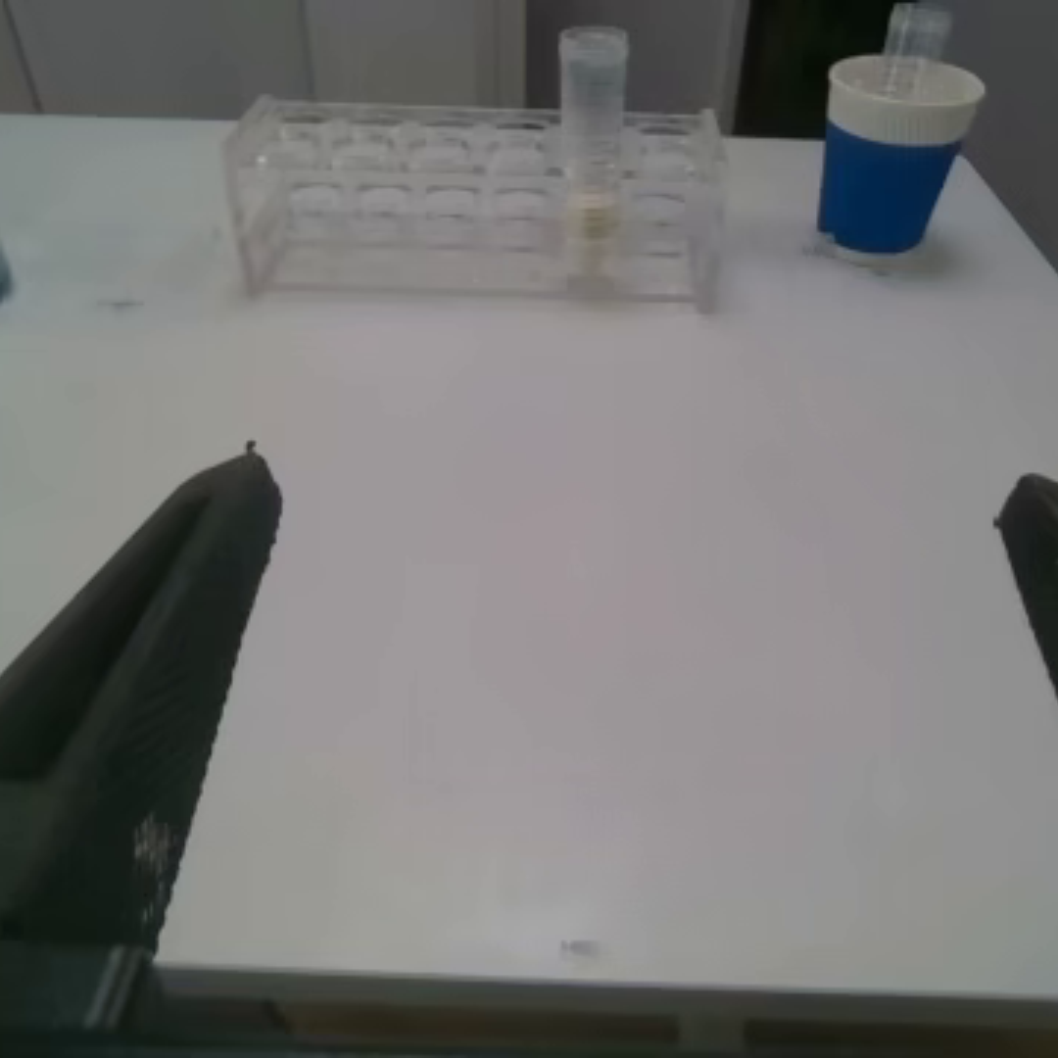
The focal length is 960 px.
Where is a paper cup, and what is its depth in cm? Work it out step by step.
Position in the image: (897, 136)
Edges: (826, 156), (949, 166)
Apparent size = sqrt((949 - 826)^2 + (166 - 156)^2) = 123 px
Physical size: about 6.2 cm
Distance = focal length * physical size / apparent size = 960 * 6.2 / 123 = 48.4 cm
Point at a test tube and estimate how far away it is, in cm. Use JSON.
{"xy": [598, 98], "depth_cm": 43.7}
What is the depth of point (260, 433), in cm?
39.6
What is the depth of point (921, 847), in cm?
26.4
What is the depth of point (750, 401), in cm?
42.2
